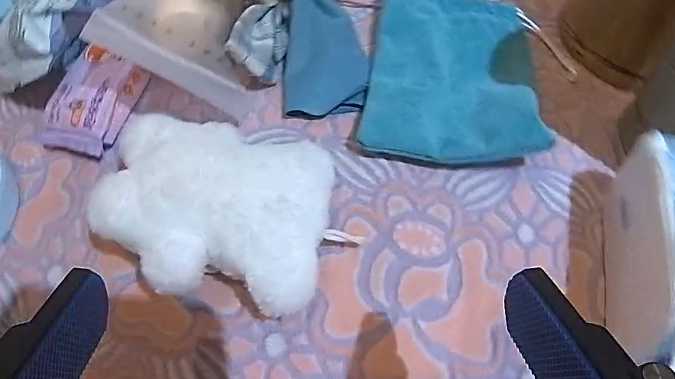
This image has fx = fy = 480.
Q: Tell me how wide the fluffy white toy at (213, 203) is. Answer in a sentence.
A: The width across the fluffy white toy at (213, 203) works out to 3.3 in.
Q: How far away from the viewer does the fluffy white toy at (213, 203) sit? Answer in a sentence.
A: From where the picture was taken, the fluffy white toy at (213, 203) is about 6.1 in away.
